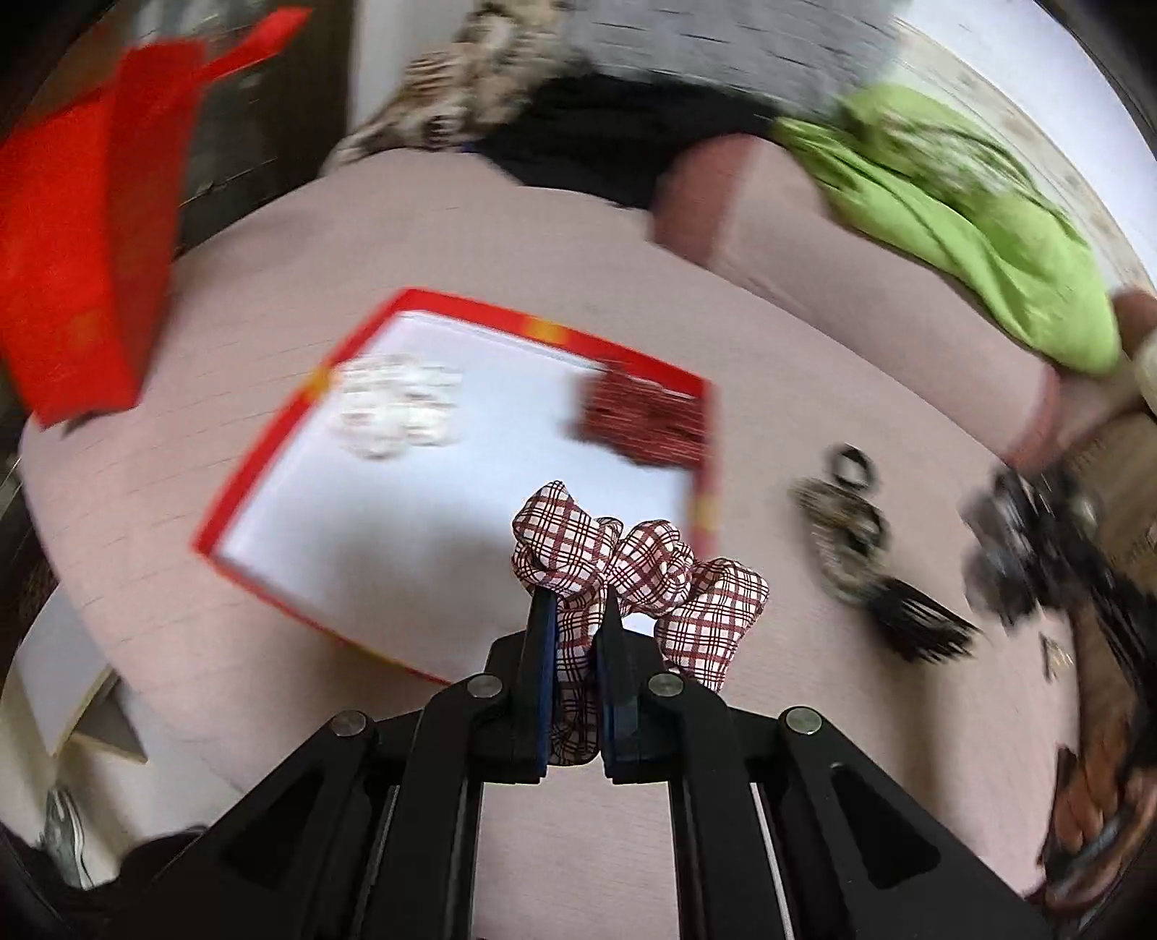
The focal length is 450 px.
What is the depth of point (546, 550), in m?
0.11
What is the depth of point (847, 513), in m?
0.33
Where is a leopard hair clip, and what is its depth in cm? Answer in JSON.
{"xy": [839, 536], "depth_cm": 31.7}
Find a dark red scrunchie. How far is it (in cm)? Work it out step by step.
Location: (648, 420)
Opposite edges: (583, 395), (707, 447)
Apparent span = √((707 − 583)² + (447 − 395)²) = 134 px
Real span ≈ 9.0 cm
Depth = focal length × real span / apparent span = 450 × 9.0 / 134 = 30.2 cm
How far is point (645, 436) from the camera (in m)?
0.28
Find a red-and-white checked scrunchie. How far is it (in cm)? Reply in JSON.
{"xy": [641, 561], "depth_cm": 11.8}
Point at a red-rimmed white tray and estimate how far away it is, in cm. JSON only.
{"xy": [507, 500], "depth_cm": 26.1}
